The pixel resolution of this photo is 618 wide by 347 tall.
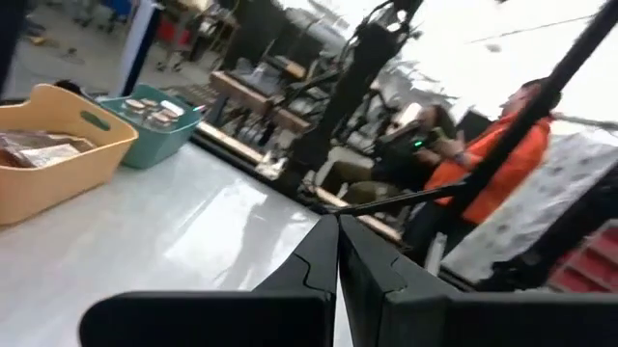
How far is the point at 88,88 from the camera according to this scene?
2.738 meters

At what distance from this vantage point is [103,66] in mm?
3372

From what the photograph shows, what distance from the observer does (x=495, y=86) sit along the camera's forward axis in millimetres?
3780

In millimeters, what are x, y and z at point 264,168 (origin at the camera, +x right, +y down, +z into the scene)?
(-113, -19, 752)

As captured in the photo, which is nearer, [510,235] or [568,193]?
[568,193]

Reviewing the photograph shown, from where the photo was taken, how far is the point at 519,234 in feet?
8.105

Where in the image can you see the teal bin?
(145, 121)

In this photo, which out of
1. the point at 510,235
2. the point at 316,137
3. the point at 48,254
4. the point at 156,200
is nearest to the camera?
the point at 48,254

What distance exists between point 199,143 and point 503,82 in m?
4.101

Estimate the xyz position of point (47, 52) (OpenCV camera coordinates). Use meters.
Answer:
(-2.483, -1.169, 2.918)

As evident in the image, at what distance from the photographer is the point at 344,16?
3.976m

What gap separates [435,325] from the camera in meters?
0.041

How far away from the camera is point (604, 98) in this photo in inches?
111.15

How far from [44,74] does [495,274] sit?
333.7 centimetres

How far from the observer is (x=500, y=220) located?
2.732 metres

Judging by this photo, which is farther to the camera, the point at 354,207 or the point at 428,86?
the point at 428,86

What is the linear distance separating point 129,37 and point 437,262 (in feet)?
9.498

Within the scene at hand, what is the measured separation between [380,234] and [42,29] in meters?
4.339
